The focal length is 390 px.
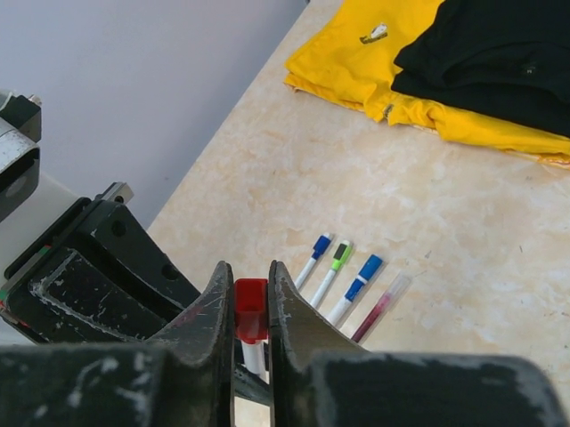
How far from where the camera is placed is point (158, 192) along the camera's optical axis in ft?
2.65

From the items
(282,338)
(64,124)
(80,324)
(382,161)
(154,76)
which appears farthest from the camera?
(154,76)

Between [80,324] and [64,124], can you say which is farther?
[64,124]

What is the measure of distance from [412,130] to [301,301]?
0.49m

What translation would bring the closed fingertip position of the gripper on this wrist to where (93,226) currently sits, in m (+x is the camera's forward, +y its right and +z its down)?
(0.015, -0.073, -0.016)

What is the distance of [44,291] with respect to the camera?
14.4 cm

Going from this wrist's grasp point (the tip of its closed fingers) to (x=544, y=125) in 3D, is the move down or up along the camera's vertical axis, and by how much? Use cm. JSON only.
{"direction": "up", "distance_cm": 11.3}

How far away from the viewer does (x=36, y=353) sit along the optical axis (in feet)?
0.11

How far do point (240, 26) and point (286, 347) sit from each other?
0.82 metres

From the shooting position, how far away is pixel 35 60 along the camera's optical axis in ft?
1.92

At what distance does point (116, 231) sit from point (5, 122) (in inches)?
2.45

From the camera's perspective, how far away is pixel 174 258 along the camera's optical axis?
0.69m

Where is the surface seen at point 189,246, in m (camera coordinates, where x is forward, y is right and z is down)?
(0.677, -0.171, 0.059)

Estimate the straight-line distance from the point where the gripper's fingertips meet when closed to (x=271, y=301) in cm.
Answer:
4.4

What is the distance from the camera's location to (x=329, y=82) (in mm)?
620

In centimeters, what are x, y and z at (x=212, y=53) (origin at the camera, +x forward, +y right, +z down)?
(76.7, -14.6, -32.1)

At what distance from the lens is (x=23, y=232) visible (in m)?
0.16

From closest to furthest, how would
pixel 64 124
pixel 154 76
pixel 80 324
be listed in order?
1. pixel 80 324
2. pixel 64 124
3. pixel 154 76

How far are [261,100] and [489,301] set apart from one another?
21.01 inches

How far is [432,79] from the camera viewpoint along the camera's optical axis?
19.40 inches

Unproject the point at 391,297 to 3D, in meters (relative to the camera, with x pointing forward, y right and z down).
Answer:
(0.445, 0.121, 0.096)

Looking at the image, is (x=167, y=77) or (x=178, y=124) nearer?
(x=167, y=77)

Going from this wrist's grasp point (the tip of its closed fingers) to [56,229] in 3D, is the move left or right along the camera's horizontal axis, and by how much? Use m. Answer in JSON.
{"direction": "left", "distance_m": 0.092}

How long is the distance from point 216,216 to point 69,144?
0.29m

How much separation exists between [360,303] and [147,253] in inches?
13.36

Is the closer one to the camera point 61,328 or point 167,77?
point 61,328

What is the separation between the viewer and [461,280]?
0.42 m
